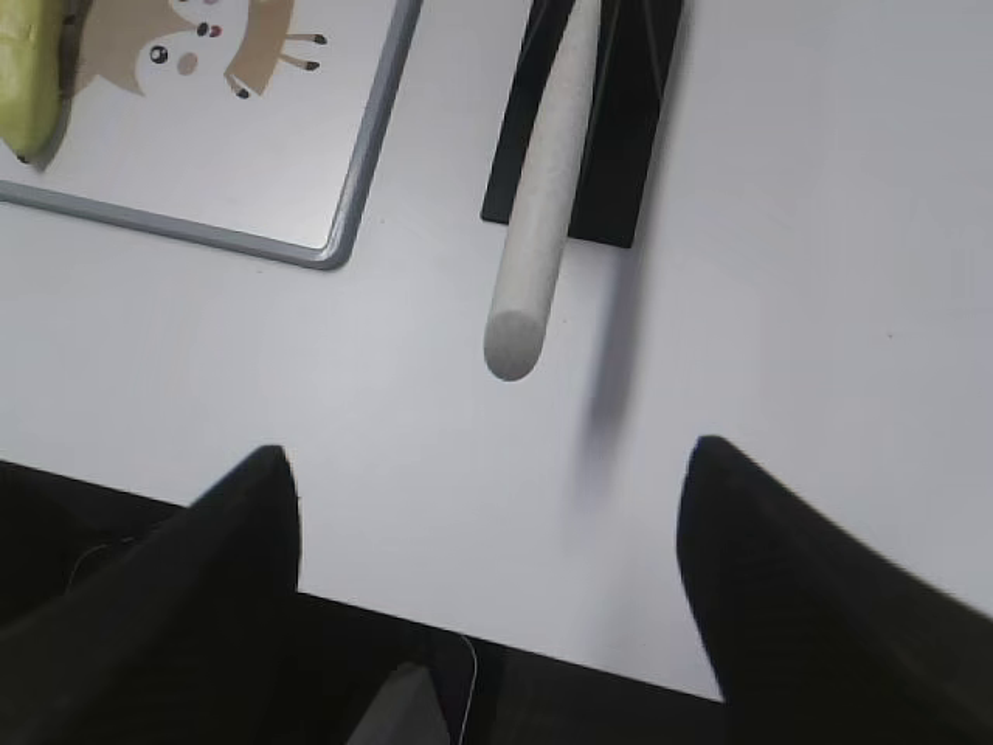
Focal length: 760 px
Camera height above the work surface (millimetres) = 366
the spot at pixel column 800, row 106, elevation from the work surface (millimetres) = 0
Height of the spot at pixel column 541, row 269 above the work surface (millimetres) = 146
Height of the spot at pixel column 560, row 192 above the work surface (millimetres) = 141
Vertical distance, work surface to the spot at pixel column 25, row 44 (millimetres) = 35
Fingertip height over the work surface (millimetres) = 242
